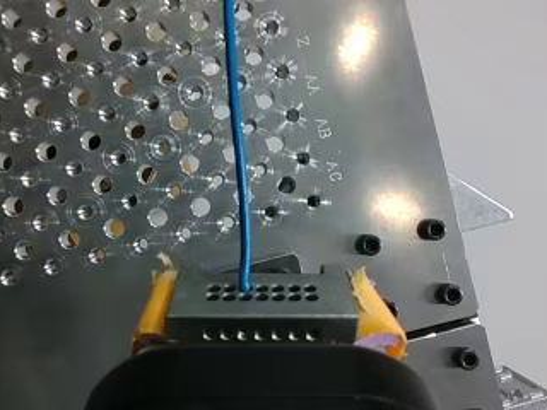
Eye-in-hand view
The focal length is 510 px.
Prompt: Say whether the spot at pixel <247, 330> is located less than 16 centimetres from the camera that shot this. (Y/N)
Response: Y

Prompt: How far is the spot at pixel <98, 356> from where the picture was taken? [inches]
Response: Its depth is about 8.9 inches.

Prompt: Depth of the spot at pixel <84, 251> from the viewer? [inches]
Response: Roughly 8.9 inches from the viewpoint.

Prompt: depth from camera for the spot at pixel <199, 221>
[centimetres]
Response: 23.0 centimetres.

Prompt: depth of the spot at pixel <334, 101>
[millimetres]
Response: It's 236 millimetres away.

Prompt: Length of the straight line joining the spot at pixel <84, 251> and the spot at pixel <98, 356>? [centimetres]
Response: Just about 4.7 centimetres.

